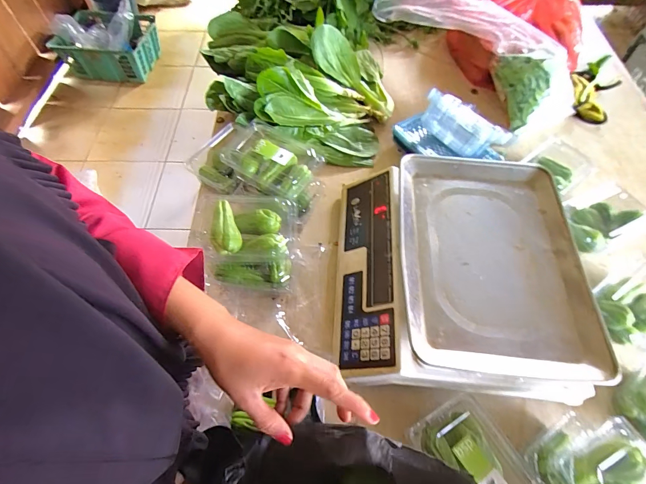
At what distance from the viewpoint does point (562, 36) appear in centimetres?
87.0

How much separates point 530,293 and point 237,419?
407 mm

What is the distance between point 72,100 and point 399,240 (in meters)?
2.17

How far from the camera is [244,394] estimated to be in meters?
0.27

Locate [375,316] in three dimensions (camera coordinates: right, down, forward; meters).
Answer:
(0.071, 0.103, 0.461)

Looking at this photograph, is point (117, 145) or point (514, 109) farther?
point (117, 145)

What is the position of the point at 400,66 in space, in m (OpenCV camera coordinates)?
(0.197, -0.446, 0.873)

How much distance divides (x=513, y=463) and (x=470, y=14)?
853 millimetres

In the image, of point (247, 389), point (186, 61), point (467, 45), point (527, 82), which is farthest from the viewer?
point (186, 61)

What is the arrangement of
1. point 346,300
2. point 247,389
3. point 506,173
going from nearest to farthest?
point 247,389, point 346,300, point 506,173

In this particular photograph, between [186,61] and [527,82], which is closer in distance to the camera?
[527,82]

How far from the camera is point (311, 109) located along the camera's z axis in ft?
2.16

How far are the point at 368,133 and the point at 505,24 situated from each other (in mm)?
383

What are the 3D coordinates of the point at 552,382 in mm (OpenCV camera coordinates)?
(268, 166, 403)

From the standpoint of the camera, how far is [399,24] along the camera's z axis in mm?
899

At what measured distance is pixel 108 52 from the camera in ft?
5.70

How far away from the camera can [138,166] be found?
1.64 m

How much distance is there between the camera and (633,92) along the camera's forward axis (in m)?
0.84

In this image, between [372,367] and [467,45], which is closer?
[372,367]

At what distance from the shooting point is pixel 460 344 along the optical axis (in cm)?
40.9

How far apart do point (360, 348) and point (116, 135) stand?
1.84m

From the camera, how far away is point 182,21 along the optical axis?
223.5cm

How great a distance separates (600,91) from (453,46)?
364mm
